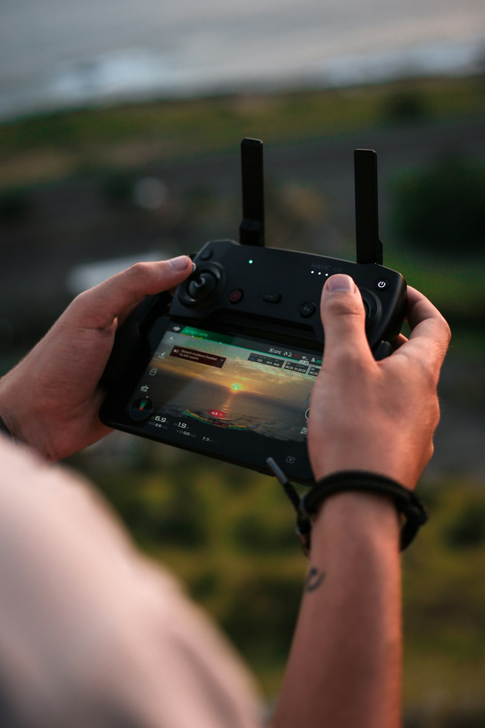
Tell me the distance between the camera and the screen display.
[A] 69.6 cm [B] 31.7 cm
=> A
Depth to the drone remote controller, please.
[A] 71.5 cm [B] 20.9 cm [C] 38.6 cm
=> A
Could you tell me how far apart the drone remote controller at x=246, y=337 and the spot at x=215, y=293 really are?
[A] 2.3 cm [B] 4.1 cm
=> B
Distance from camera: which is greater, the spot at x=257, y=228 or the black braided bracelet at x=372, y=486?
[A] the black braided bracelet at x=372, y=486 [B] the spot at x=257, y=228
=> B
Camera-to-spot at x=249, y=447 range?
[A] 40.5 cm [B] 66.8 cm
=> B
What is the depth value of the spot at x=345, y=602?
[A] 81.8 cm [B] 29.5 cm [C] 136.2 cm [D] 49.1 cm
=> D
